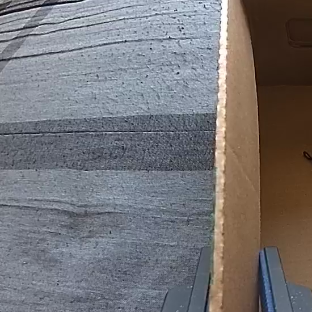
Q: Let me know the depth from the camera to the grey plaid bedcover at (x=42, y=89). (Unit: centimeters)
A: Roughly 33.8cm.
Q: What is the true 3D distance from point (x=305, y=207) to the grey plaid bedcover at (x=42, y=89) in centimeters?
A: Around 26.9cm.
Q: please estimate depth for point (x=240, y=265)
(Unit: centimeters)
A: That's 9.4cm.
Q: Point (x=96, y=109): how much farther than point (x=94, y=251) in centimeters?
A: Something like 8.5cm.
